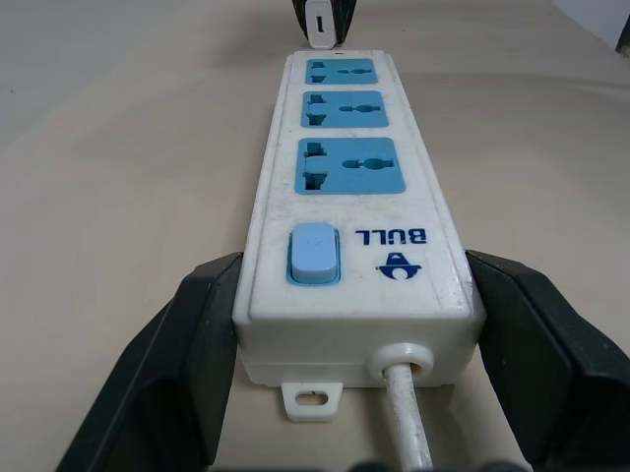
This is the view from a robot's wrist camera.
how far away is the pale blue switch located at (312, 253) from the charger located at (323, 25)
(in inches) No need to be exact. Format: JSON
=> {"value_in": 7}
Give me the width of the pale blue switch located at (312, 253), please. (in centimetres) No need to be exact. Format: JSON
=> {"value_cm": 1}
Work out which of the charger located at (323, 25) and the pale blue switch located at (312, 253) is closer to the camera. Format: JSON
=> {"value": "pale blue switch"}
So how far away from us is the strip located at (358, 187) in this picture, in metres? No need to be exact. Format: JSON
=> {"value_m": 0.11}
